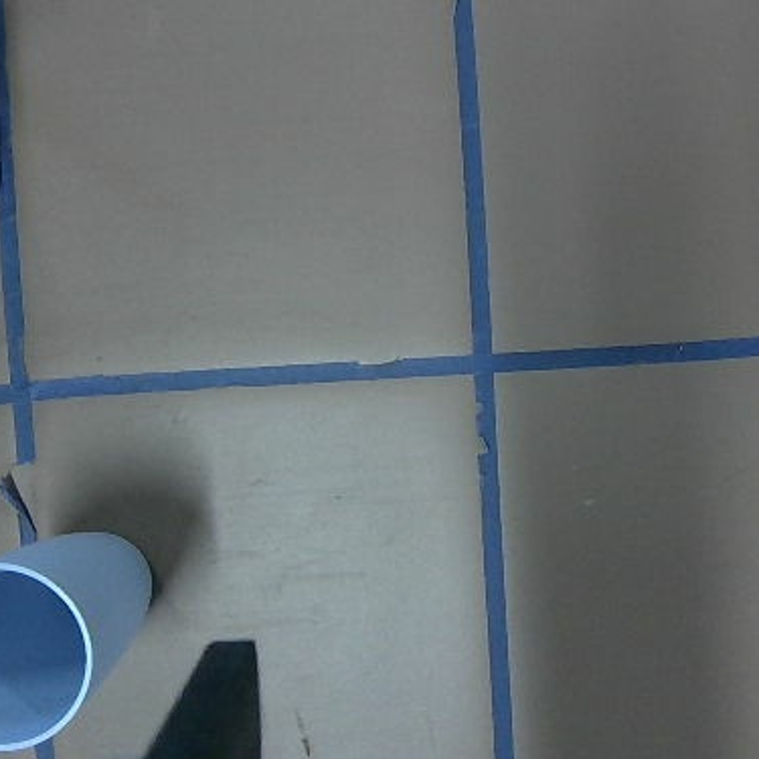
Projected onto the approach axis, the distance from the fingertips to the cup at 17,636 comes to 28.3 cm.
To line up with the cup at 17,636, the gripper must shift left.
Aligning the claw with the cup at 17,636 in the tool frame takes 23.3 cm to the left and 12.7 cm down.
